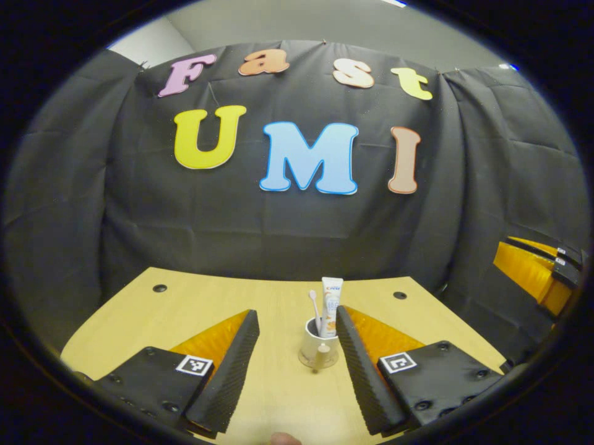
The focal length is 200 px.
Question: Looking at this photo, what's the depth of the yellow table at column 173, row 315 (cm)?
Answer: ~44 cm

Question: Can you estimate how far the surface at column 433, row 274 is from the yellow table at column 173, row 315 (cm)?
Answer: ~110 cm

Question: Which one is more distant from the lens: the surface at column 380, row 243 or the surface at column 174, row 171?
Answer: The surface at column 380, row 243

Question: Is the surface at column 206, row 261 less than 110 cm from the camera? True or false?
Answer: True

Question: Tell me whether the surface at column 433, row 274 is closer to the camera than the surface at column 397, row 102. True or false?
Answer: False

